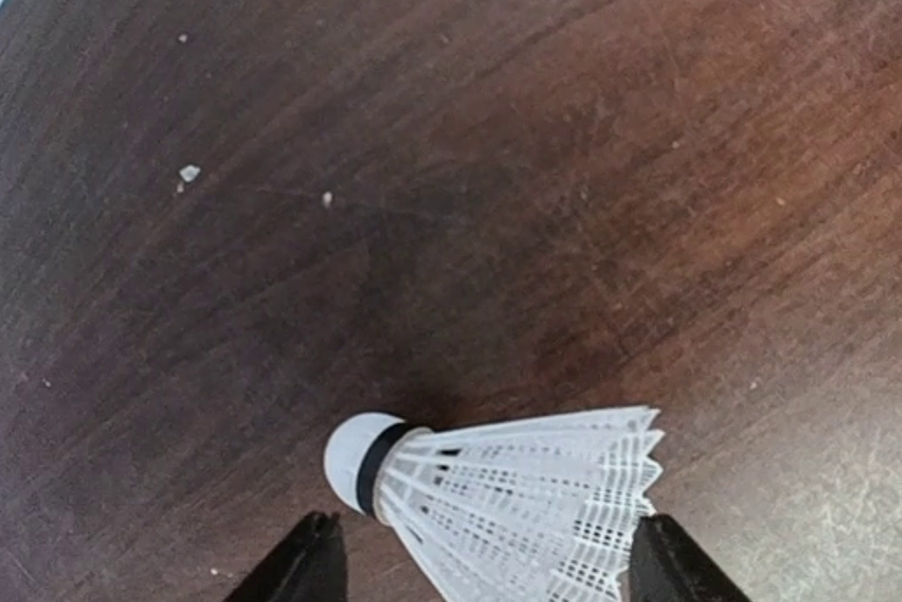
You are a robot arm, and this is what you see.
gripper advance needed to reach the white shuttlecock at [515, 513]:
0.013 m
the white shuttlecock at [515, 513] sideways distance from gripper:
right: 0.005 m
